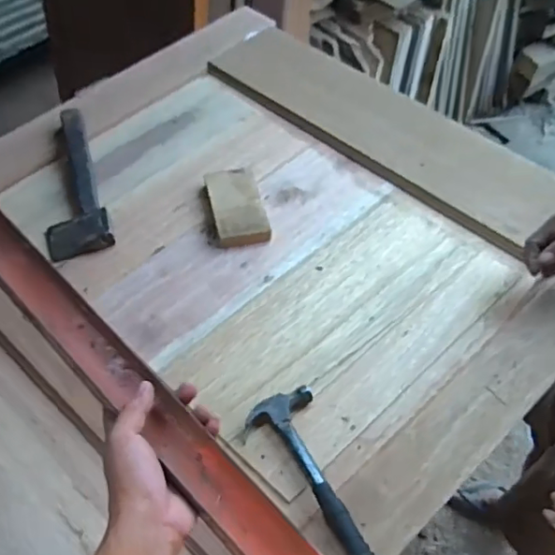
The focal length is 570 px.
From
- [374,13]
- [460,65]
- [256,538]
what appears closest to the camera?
[256,538]

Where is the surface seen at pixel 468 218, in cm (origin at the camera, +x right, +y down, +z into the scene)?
(31.4, -8.6, 104.8)

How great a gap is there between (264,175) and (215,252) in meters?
0.197

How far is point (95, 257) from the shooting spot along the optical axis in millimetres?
928

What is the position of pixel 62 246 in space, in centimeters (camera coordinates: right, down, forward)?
(-35.3, -4.6, 91.9)

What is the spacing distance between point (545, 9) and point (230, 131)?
5.979ft

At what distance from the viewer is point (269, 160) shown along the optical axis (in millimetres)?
1100

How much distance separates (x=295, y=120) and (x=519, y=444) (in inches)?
44.37

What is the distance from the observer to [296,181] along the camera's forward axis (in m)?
1.067

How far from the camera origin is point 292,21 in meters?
1.856

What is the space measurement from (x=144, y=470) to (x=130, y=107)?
0.932 metres

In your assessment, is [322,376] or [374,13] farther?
[374,13]

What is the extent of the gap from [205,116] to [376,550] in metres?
0.865

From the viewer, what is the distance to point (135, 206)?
3.282 ft

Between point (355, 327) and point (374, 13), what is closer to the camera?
point (355, 327)

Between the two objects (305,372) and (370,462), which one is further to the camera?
(305,372)

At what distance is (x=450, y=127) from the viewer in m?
1.171

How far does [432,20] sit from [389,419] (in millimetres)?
1729

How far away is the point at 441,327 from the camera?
2.861 ft

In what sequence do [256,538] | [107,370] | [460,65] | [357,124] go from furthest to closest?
[460,65] → [357,124] → [107,370] → [256,538]

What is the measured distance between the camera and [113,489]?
1.364 feet

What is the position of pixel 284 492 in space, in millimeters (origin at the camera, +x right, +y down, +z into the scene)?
(10, 274, 690)

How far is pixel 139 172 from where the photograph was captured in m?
1.050
